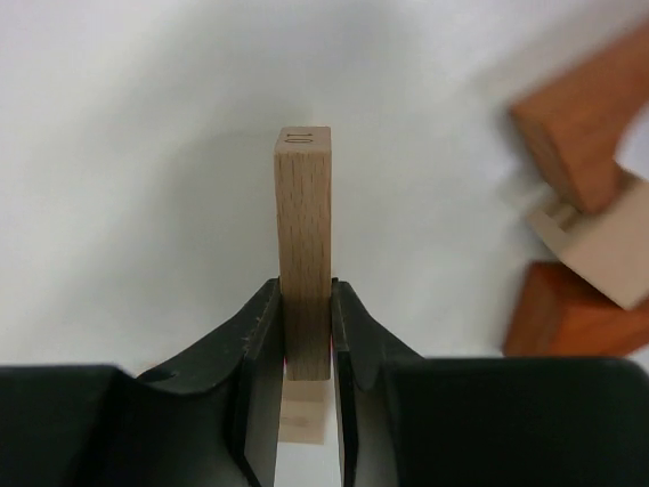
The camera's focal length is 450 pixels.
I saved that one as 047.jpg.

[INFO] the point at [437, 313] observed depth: 16.9 cm.
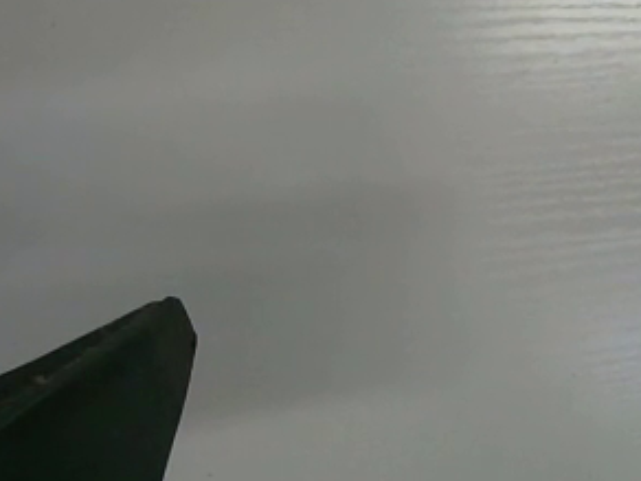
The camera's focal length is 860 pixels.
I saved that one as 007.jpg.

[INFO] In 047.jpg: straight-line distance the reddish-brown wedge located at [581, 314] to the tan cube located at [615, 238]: 2.5 cm.
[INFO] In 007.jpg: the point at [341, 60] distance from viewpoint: 25.7 cm.
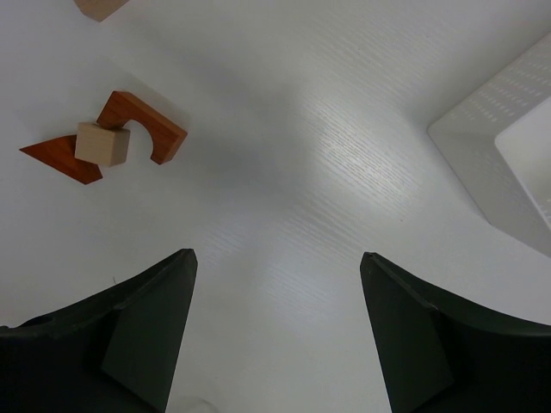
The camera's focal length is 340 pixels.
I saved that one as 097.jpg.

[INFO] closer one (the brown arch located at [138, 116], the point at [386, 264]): The point at [386, 264].
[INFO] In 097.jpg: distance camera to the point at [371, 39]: 27.3 cm.
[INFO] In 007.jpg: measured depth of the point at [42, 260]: 27.3 cm.
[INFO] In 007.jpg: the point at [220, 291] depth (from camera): 27.5 cm.
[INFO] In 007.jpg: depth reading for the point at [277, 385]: 28.2 cm.
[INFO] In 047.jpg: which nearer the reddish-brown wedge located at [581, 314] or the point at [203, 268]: The reddish-brown wedge located at [581, 314].
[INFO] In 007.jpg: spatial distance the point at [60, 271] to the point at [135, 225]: 2.6 cm.
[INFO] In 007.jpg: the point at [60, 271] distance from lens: 27.4 cm.
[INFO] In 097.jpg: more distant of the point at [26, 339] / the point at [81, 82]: The point at [81, 82].
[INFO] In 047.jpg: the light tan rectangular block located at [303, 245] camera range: 11.9 cm.
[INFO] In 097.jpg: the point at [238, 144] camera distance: 29.7 cm.
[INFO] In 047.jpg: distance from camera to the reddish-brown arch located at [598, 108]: 10.6 cm.
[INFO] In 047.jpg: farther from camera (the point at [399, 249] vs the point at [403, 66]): The point at [399, 249].
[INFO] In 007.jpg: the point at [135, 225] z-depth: 27.0 cm.
